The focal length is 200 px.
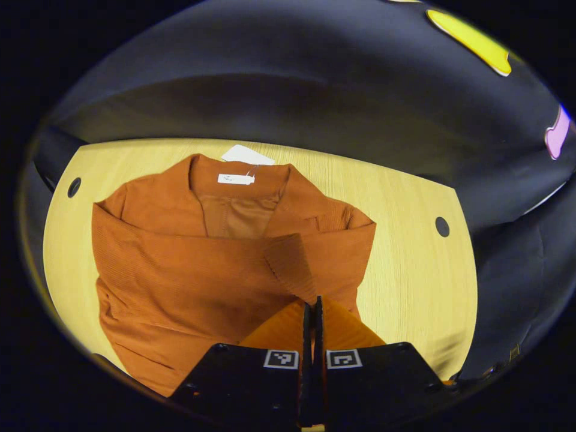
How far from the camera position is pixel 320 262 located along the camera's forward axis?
0.908 ft

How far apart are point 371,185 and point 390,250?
6.28 inches

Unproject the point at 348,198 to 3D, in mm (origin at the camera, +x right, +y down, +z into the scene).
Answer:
(115, -38, 351)

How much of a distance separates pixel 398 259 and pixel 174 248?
0.392 metres

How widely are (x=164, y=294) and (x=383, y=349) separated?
0.277m

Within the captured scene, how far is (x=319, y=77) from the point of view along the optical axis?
18.2 centimetres

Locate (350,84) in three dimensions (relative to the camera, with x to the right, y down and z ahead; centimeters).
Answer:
(6.9, -18.8, 17.8)

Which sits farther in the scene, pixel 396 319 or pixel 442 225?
pixel 442 225

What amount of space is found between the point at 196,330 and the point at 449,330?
529 mm

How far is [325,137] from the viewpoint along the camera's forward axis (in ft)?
1.054

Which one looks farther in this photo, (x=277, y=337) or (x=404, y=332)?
(x=404, y=332)

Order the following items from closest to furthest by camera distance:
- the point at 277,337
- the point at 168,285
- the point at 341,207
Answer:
the point at 277,337
the point at 168,285
the point at 341,207

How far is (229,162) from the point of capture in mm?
318

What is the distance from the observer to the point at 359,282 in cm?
27.5

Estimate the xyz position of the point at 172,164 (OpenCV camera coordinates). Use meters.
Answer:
(-0.237, -0.116, 0.325)

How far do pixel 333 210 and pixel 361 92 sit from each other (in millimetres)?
218

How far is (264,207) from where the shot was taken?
0.310m

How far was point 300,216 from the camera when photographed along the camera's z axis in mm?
310

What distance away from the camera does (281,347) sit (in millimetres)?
75

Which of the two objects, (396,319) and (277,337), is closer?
(277,337)

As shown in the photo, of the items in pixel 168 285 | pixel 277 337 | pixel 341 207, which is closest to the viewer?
pixel 277 337

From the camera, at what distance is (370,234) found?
0.307 metres

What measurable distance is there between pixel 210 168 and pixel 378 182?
33.9cm
